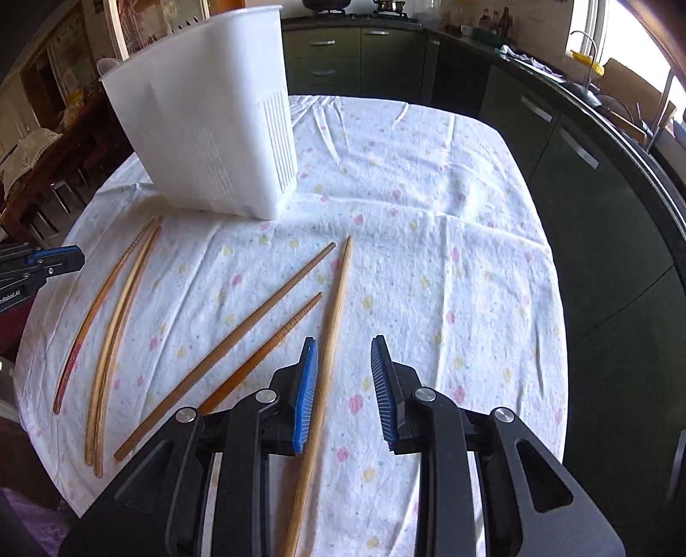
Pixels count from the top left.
What's the range from the camera to pixel (512, 280)? Use a full sentence. From the viewpoint of this photo, pixel (512, 280) is 0.170 m away.
How much farther into the scene does pixel (448, 183) lie than pixel (388, 504)? Use a full sentence. How much farther pixel (448, 183) is than pixel (388, 504) from the camera: 0.120 m.
Is pixel (552, 247) further away from the camera than the light chopstick at (332, 334)? Return a boolean. true
Distance from camera to pixel (419, 66): does it exceed 0.8 m? Return a boolean. true
Depth estimate for pixel (423, 299), please. Use a full sentence. Pixel (423, 299) lies at roughly 0.166 m from the camera.
Camera-to-pixel (347, 432) range? Use a full sentence. As far as I can tell, pixel (347, 432) is 0.127 m from the camera.
